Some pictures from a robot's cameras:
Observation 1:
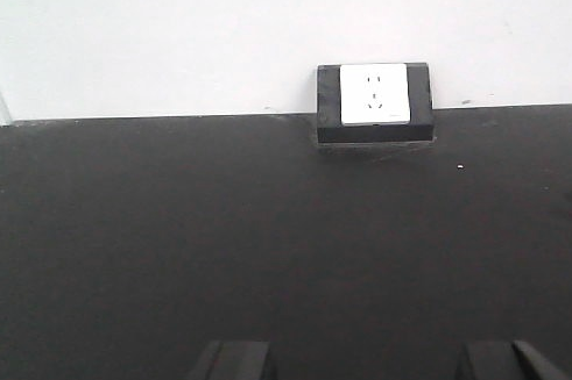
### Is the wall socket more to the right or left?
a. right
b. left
a

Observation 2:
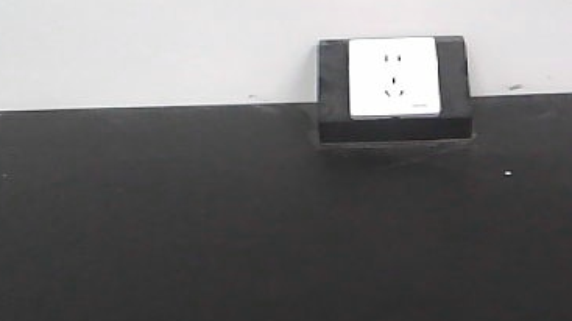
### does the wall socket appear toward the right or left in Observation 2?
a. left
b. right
b

